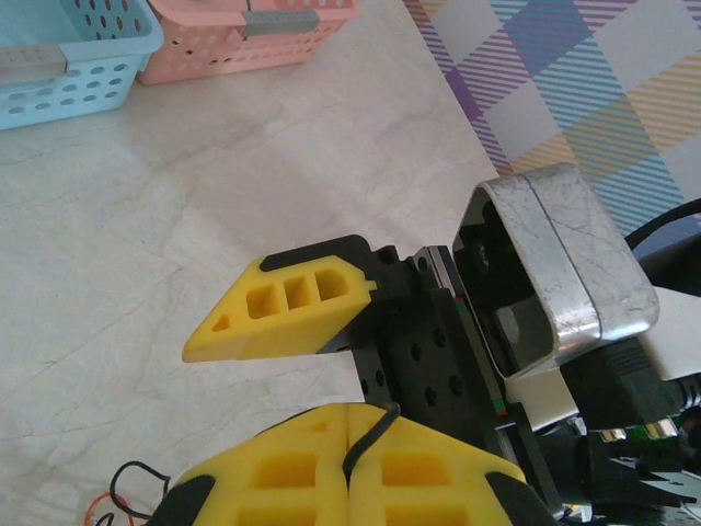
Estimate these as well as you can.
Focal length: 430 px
> What's the straight distance from the spot at 513,297 over to the spot at 696,183?
a: 18.9 cm
b: 102.9 cm
c: 58.5 cm
d: 33.3 cm
c
> What's the camera's distance to the spot at 509,157?
a: 67.3 cm
b: 27.7 cm
c: 43.1 cm
a
> If you stretched a string from the spot at 18,140 straight to the spot at 551,261, how long would it be?
a: 32.6 cm
b: 20.3 cm
a
> If I'm looking through this camera, how far away is the spot at 513,297?
a: 11.0 cm
b: 21.1 cm
a
> Work out which of the spot at 551,261 and the spot at 18,140 is closer to the camera.
a: the spot at 18,140
b: the spot at 551,261
b
> Need depth of the spot at 696,183 from the camera.
a: 114.8 cm
b: 52.9 cm
c: 249.4 cm
d: 24.3 cm
b
